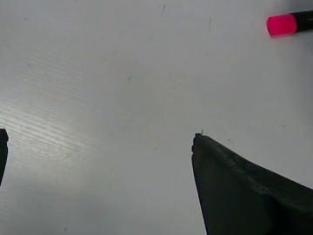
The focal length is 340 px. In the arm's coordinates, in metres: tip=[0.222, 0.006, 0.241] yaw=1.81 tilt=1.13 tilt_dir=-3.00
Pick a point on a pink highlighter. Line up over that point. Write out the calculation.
Pink highlighter: at (302, 22)
Spot straight below the gripper: (65, 166)
Gap right in the picture ≈ 0.298 m
Gap up in the picture ≈ 0.188 m
Picture right, in the arm's axes = (cos(yaw), sin(yaw)) = (cos(1.81), sin(1.81)) = (-0.237, 0.972)
Picture up, in the arm's axes = (-sin(yaw), cos(yaw)) = (-0.972, -0.237)
Move = gap right × picture right + gap up × picture up = 0.298 × (-0.237, 0.972) + 0.188 × (-0.972, -0.237) = (-0.253, 0.245) m
Goal = tip + move = (0.222, 0.006) + (-0.253, 0.245) = (-0.031, 0.251) m
Distance to move = √((-0.253)² + 0.245²) = 0.352 m
Lined up before moving (within 0.02 m)? 0.352 ≥ 0.02, so no
